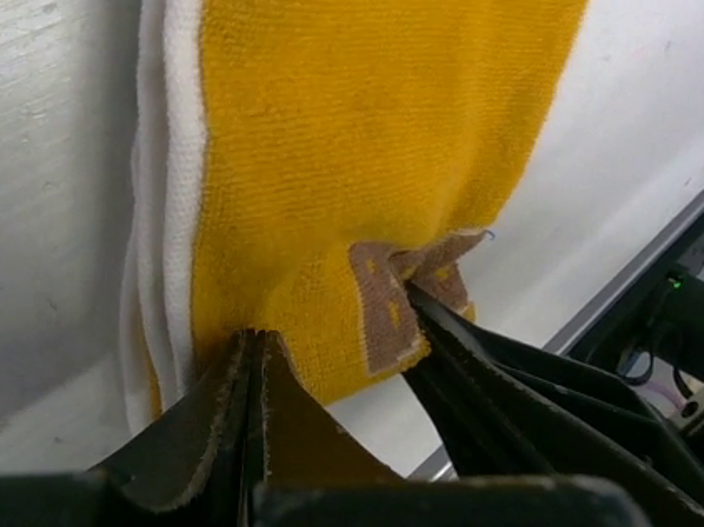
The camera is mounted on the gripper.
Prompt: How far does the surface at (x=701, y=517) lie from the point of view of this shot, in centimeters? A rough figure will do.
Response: 14cm

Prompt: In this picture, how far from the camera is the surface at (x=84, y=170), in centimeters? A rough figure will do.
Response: 12cm

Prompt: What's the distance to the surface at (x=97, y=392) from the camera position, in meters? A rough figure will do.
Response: 0.15m

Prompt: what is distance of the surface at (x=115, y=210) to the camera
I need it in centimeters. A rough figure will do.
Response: 13cm

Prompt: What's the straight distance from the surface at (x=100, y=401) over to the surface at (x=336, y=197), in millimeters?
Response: 72mm

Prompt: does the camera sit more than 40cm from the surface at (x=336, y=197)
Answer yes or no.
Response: no

